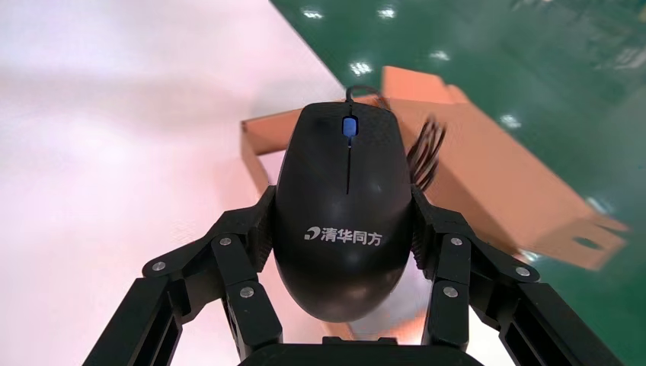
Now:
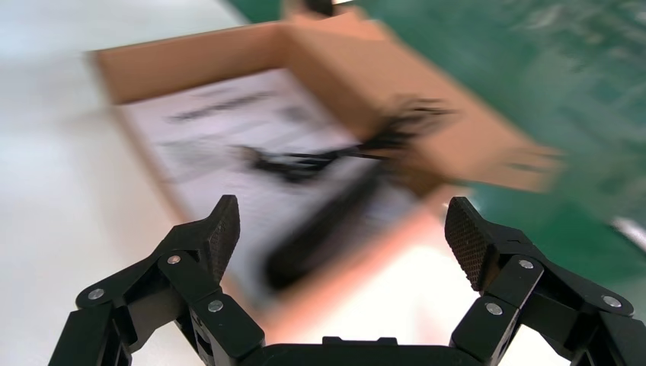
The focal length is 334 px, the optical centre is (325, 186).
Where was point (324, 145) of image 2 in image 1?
hidden
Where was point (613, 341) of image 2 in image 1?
on the gripper
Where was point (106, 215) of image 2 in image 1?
hidden
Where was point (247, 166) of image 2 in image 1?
hidden
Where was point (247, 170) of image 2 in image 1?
hidden
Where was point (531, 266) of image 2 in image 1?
on the gripper
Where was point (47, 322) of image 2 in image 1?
[218, 334]
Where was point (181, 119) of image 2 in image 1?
hidden
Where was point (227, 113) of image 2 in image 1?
hidden
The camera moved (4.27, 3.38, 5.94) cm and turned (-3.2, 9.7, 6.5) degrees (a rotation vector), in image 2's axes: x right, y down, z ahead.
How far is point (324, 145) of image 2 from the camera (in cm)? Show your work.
Same point in image 1: hidden, so can't triangulate
Depth ≈ 30.1 cm
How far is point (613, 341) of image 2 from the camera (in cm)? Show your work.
Same point in image 1: it moves with the camera, so can't triangulate
Depth ≈ 7.4 cm
